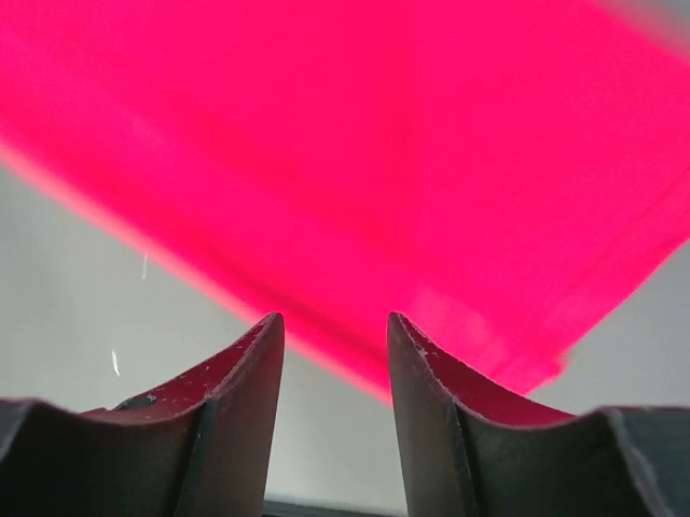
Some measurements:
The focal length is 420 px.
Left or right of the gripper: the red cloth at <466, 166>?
right
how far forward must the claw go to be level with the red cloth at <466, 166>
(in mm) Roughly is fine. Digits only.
77
